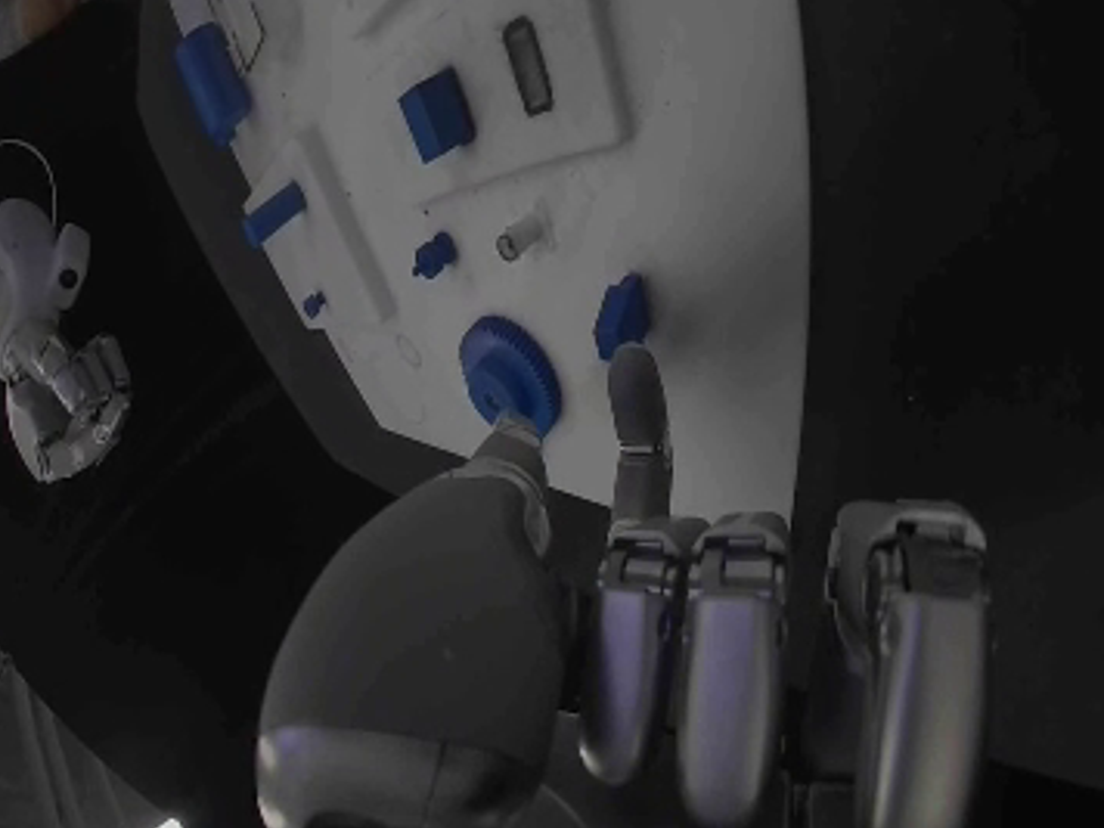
Is the blue gear seen at [500, 364] narrow enough for gripper fingers that max out at 1.1 inches?
(A) Yes
(B) No

B

Express, in the camera's frame, the shift needed to bring the small blue knob seen at [435, 255] to the location of the blue gear seen at [500, 364]: left/right, up/down, forward/back.
(A) 1.1 inches left, then 1.5 inches up, then 0.8 inches forward
(B) 1.1 inches right, then 1.5 inches up, then 0.8 inches forward
(C) 1.1 inches right, then 1.5 inches down, then 0.8 inches forward
(D) 1.1 inches left, then 1.5 inches down, then 0.8 inches forward

C

